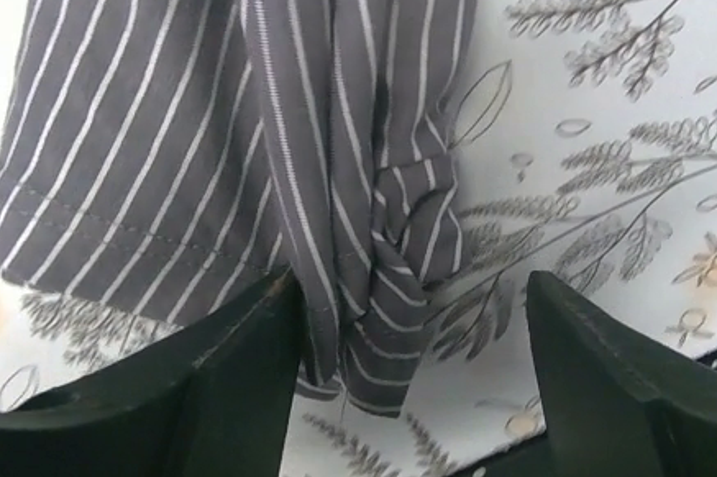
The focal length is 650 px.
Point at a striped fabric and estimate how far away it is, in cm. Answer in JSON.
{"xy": [248, 20], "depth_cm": 10.8}
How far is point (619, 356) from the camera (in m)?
0.09
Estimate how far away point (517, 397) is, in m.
0.17
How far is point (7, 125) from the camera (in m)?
0.13
